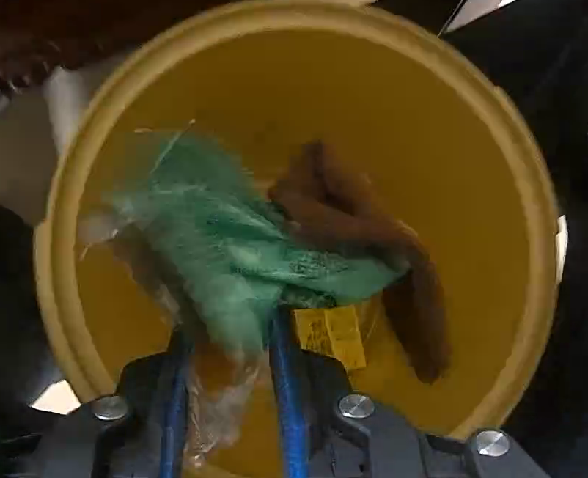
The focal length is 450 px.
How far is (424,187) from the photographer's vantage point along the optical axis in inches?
13.46

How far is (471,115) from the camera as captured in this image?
271 millimetres

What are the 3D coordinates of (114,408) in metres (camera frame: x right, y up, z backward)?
(-0.032, -0.032, -0.075)

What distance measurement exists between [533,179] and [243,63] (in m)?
0.196

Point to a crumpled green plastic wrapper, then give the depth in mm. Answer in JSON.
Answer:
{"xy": [231, 250], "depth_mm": 109}

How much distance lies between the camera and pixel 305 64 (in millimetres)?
284

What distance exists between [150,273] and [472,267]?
25.5cm

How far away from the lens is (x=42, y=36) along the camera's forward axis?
19.2cm

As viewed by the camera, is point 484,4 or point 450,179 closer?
point 450,179

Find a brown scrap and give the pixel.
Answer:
(377, 235)

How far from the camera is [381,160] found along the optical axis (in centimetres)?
35.8

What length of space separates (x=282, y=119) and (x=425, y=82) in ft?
0.363

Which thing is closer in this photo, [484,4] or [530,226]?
[530,226]

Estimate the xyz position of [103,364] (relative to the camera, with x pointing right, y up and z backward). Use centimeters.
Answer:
(-9.2, -6.3, -20.3)

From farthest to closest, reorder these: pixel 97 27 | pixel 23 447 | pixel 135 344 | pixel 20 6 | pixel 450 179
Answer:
pixel 450 179
pixel 135 344
pixel 97 27
pixel 20 6
pixel 23 447

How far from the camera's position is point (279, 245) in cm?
11.5

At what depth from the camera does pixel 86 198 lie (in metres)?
0.216

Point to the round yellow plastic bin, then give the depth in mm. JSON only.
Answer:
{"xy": [473, 133], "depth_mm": 278}

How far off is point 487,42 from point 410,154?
0.130 meters

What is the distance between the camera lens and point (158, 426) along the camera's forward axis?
0.076 m
